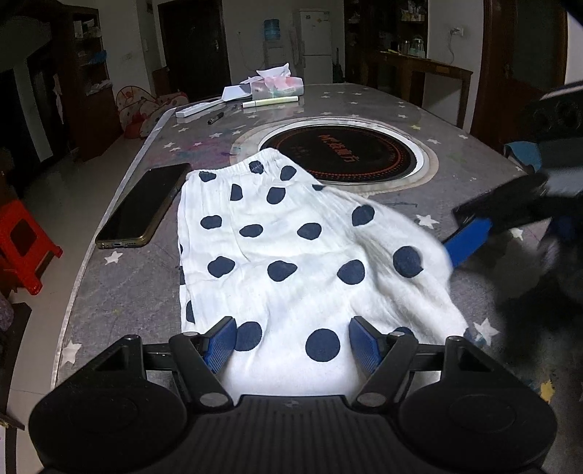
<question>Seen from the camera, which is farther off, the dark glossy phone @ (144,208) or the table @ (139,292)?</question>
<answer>The dark glossy phone.</answer>
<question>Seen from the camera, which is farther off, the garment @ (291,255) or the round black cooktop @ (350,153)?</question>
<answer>The round black cooktop.</answer>
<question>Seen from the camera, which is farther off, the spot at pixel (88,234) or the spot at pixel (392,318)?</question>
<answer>The spot at pixel (88,234).</answer>
